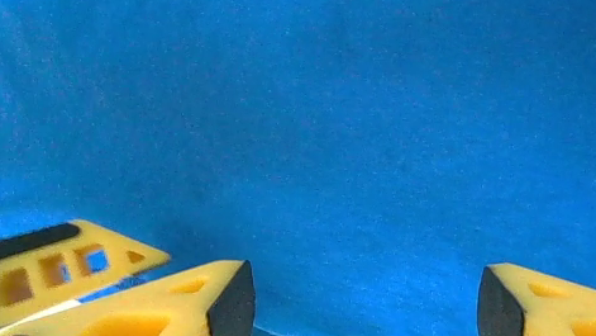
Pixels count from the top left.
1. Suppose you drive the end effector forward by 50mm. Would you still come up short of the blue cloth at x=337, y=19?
yes
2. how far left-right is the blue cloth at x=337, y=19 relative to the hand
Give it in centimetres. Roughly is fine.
left: 1
